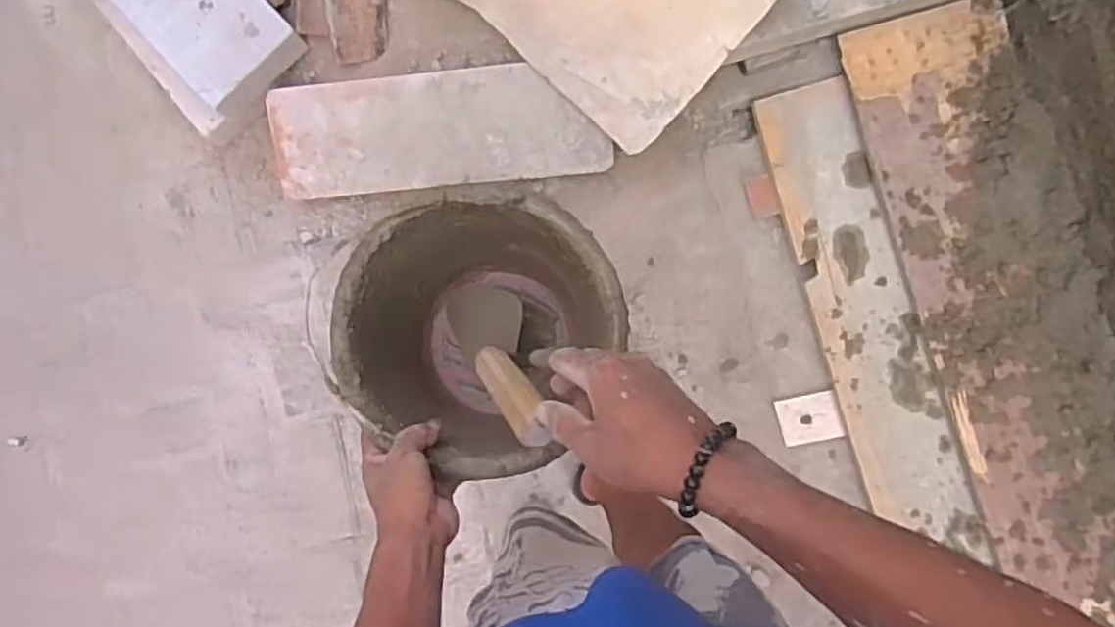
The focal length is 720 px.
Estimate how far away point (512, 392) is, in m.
0.605
